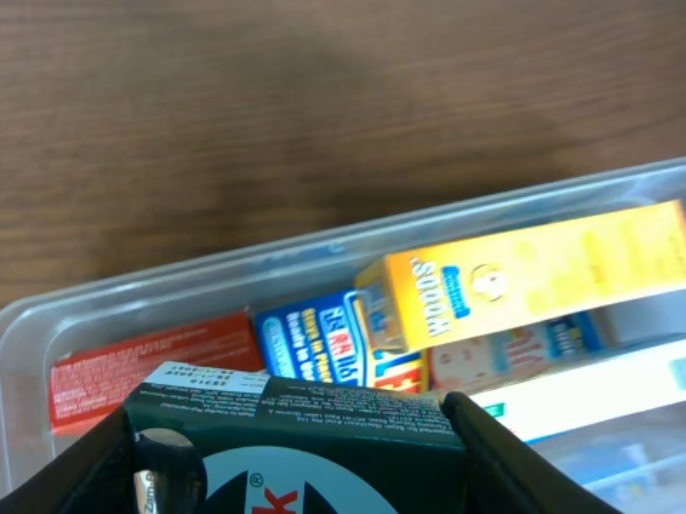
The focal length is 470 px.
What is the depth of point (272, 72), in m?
0.307
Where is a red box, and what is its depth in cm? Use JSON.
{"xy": [96, 377], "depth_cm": 18.4}
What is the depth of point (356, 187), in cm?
29.3
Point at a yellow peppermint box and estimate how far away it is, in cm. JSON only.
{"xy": [460, 290], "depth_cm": 19.2}
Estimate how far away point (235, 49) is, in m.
0.308
